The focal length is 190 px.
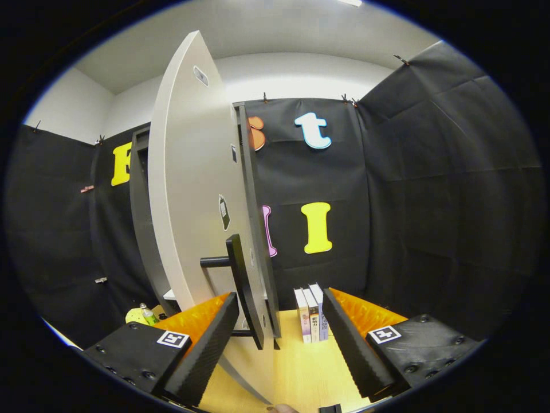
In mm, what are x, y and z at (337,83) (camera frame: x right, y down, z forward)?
(476, -1113, 1106)

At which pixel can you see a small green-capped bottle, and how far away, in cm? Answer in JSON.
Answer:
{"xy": [146, 313], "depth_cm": 54.9}

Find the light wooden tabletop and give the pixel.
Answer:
[302,367]

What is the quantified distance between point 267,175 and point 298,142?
0.956 feet

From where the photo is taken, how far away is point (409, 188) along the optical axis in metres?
0.74

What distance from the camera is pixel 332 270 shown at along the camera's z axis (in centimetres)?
103.9

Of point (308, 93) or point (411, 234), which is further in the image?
point (308, 93)

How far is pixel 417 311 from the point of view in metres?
0.59

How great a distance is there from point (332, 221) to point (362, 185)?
32.3 centimetres

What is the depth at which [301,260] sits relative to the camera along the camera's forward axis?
103.1cm

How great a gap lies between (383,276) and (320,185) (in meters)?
0.73

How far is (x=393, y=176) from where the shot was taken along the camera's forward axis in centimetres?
84.7

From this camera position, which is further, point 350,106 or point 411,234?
point 350,106

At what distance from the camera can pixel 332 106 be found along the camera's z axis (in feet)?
3.51

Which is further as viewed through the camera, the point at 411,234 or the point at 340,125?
the point at 340,125

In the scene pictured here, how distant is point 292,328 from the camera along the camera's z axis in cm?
60.6

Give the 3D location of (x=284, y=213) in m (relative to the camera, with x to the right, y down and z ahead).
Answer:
(0.052, 0.041, 1.033)

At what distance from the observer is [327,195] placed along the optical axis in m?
1.05

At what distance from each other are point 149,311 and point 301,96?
1670 mm
